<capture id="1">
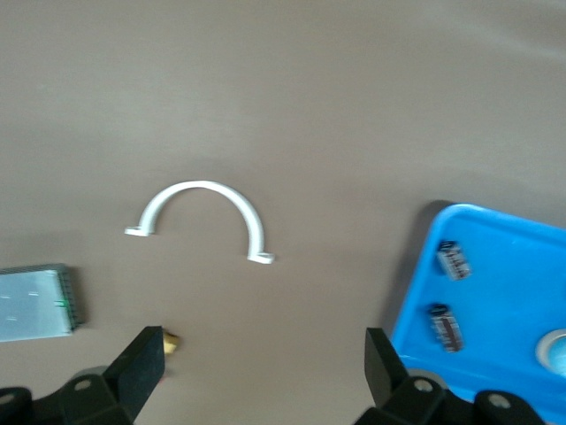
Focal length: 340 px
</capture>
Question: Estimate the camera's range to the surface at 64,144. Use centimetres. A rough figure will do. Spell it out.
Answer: Forty-seven centimetres.

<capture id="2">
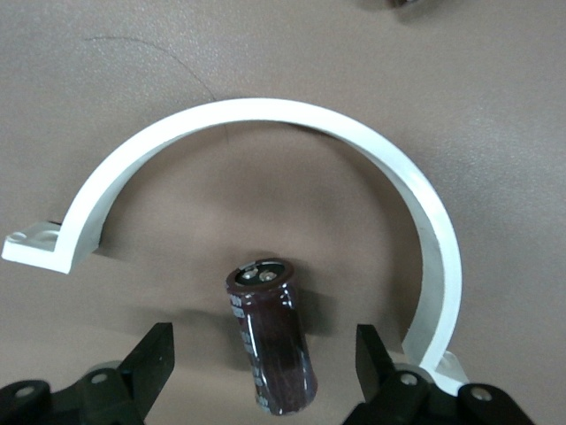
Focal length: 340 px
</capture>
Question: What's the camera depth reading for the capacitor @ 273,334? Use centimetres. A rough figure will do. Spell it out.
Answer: Fourteen centimetres.

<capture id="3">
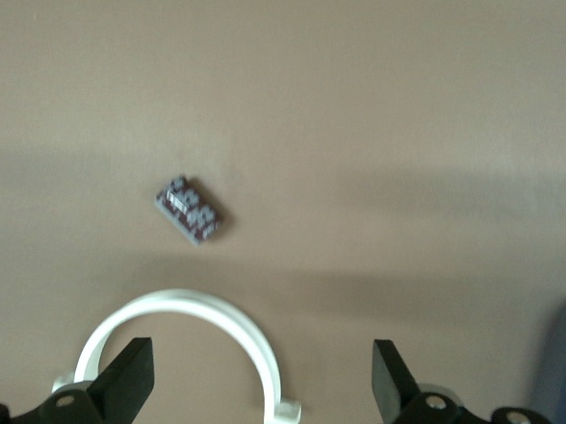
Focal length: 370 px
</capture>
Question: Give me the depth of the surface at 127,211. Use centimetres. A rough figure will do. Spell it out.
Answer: Thirty centimetres.

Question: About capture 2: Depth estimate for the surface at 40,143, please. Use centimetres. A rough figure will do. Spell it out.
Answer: Fourteen centimetres.

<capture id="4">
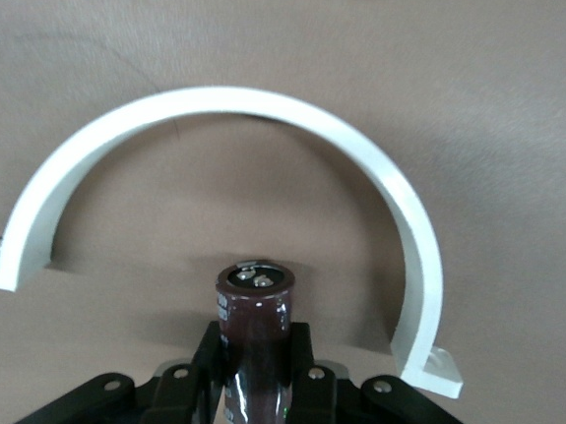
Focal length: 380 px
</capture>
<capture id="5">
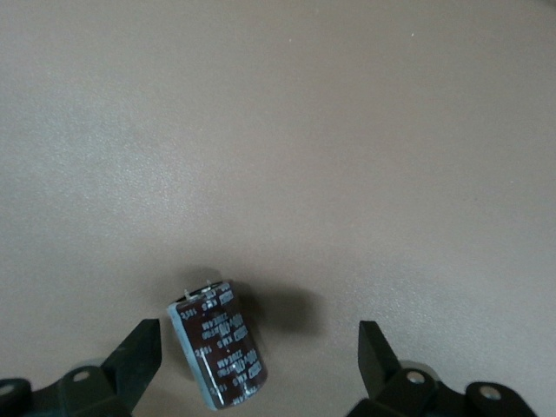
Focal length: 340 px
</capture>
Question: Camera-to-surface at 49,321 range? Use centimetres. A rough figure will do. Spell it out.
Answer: Fifteen centimetres.

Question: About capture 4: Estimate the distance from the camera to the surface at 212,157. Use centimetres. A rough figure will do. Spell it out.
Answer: Fifteen centimetres.

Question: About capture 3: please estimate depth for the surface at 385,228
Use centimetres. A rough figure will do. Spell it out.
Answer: Twenty-eight centimetres.

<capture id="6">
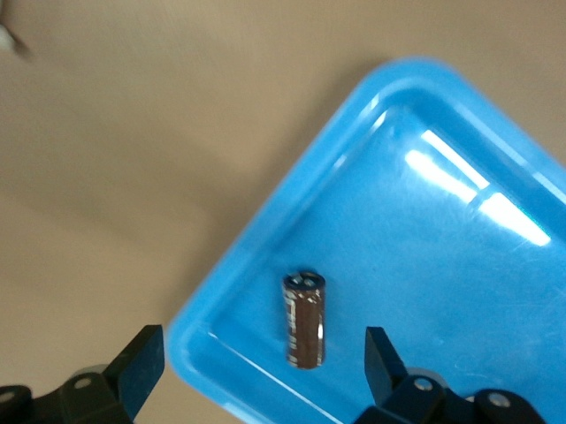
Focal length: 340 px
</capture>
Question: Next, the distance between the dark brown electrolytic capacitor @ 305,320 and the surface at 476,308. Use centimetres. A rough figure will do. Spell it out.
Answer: Twelve centimetres.

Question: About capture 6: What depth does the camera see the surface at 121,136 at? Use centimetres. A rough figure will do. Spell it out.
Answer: Twenty-three centimetres.

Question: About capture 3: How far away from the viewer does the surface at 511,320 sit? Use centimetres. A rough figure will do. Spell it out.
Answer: Twenty-eight centimetres.

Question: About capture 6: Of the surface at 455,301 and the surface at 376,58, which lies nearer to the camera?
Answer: The surface at 376,58.

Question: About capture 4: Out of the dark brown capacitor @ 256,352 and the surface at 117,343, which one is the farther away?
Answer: The surface at 117,343.

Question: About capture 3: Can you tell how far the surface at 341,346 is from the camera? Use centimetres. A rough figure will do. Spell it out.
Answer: Thirty centimetres.

